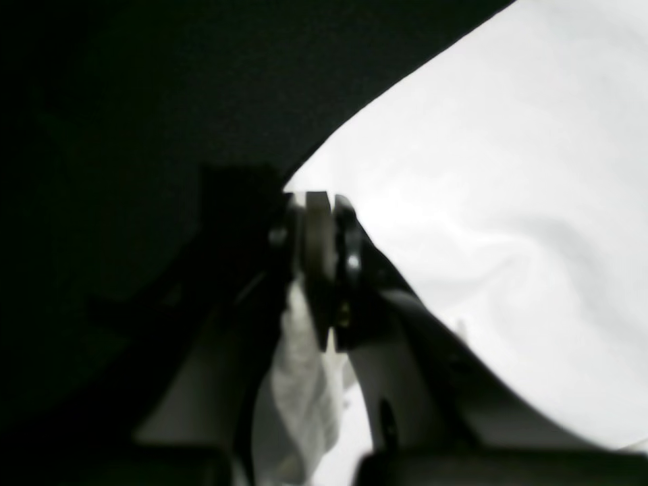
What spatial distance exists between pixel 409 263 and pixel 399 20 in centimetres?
11.0

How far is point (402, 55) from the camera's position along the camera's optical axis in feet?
0.547

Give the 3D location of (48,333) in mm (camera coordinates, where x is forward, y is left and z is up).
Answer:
(195, 152, -50)

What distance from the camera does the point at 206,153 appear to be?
182 mm

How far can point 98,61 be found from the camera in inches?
7.52

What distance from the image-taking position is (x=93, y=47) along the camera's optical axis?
0.629 ft

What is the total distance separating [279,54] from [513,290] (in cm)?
15.2

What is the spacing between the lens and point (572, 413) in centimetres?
15.7

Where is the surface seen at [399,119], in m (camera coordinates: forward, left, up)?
(0.167, -0.034, 0.056)

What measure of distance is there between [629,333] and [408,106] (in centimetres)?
13.3

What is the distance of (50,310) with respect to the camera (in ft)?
0.641

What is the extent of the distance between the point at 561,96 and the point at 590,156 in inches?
1.10

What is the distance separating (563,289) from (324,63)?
0.478ft

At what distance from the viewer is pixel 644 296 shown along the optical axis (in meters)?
0.153

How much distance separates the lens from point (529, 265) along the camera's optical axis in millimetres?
159

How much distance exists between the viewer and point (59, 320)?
0.194m

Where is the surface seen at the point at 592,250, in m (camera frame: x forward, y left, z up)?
(0.156, -0.111, -0.003)

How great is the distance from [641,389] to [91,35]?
1.021ft
